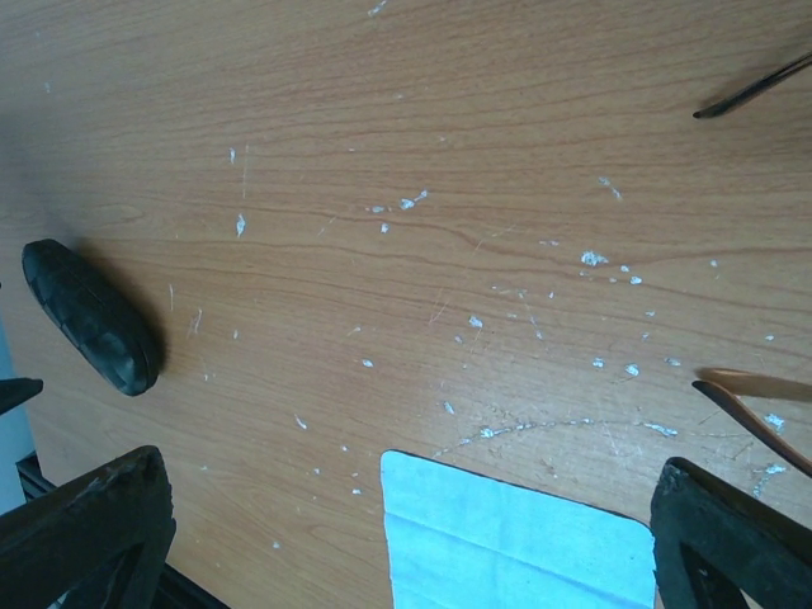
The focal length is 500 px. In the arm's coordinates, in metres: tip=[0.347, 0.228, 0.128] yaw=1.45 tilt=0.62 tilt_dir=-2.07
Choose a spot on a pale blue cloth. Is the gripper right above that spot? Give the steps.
Pale blue cloth: pixel (475, 542)
Spot straight below the gripper: (584, 319)
Offset right in the picture ≈ -0.044 m
Offset up in the picture ≈ -0.123 m
Picture right, in the arm's axes = (cos(yaw), sin(yaw)) = (cos(1.45), sin(1.45)) = (0.121, 0.993)
Picture up, in the arm's axes = (-sin(yaw), cos(yaw)) = (-0.993, 0.121)
Move = offset right · picture right + offset up · picture up = -0.044 · (0.121, 0.993) + (-0.123) · (-0.993, 0.121) = (0.117, -0.059) m
Target = tip + move = (0.347, 0.228) + (0.117, -0.059) = (0.464, 0.169) m
Distance to move = √(0.117² + (-0.059)²) = 0.131 m
Lined up (within 0.02 m)? 0.131 ≥ 0.02, so no
